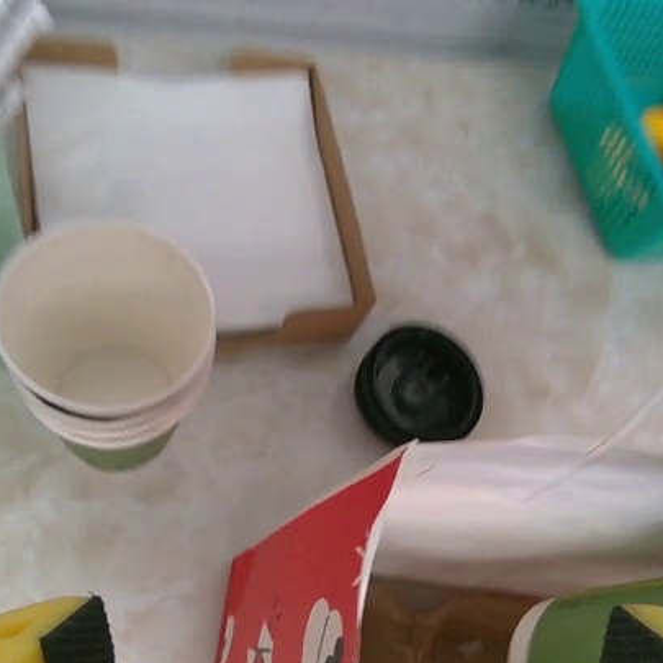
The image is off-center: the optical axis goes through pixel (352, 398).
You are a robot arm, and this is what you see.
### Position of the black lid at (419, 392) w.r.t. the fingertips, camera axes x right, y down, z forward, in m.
0.047, -0.039, 0.361

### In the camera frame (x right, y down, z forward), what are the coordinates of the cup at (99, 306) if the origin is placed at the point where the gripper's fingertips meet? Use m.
-0.129, -0.080, 0.231

